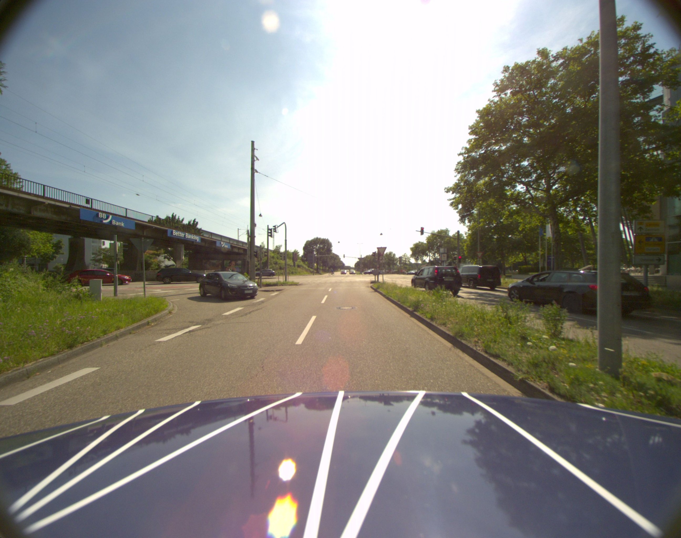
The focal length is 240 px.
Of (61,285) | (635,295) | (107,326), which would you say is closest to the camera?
(107,326)

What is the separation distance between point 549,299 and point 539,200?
1152 centimetres

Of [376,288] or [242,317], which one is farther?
[376,288]

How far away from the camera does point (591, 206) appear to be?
1787cm

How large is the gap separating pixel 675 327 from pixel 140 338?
1435 cm

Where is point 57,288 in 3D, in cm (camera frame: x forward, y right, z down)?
(1242, -1475, 88)

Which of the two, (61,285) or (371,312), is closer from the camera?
(371,312)

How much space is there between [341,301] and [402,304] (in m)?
3.89

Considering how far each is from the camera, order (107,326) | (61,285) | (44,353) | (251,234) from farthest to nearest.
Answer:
(251,234) → (61,285) → (107,326) → (44,353)

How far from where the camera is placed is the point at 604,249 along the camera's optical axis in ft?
8.61

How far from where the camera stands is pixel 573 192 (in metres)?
15.0

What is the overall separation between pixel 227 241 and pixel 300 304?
38075 mm

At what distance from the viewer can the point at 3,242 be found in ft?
109

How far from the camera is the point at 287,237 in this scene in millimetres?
23628

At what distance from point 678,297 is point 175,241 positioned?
42769 mm

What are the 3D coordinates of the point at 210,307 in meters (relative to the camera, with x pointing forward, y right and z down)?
(10.84, -5.97, 1.61)

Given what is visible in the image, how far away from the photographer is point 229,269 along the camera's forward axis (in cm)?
4697

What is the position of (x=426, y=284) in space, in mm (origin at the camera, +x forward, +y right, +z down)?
(14138, 4994, 727)

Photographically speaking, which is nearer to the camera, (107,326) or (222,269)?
(107,326)

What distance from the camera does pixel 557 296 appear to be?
28.5ft

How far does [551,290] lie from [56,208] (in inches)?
1264

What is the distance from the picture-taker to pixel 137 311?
7.87 metres

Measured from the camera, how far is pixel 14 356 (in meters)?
3.99
